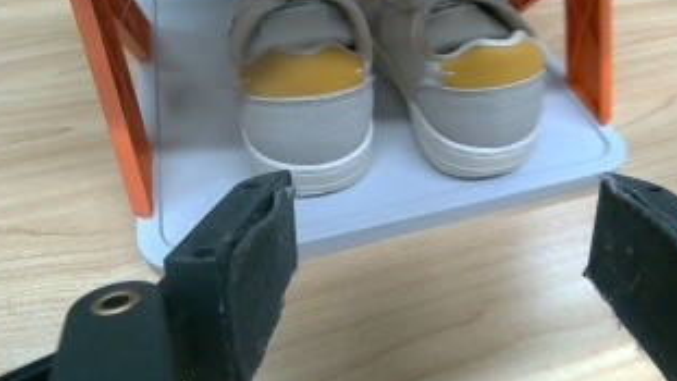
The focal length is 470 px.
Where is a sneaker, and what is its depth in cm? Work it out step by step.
Position in the image: (301, 42)
Opposite edges: (236, 65), (370, 47)
Apparent size = √((370 − 236)² + (65 − 47)²) = 135 px
Physical size ≈ 5.6 cm
Distance from the camera = focal length × physical size / apparent size = 470 × 5.6 / 135 = 19.5 cm
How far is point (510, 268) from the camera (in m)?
0.213
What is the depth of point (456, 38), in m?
0.211
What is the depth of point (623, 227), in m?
0.079
